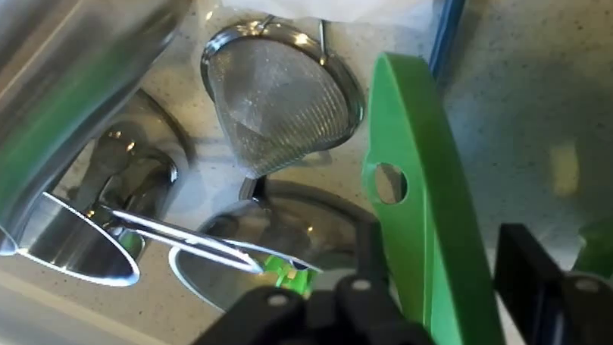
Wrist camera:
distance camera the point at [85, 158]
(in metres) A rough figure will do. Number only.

0.37

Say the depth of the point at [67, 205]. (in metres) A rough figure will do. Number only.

0.33

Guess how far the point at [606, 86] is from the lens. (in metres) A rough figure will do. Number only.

0.25

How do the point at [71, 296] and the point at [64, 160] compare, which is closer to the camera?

point at [64, 160]

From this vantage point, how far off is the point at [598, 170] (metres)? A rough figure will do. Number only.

0.29

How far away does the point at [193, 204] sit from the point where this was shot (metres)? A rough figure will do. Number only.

0.48

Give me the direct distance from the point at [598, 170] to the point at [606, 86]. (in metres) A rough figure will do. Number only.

0.06

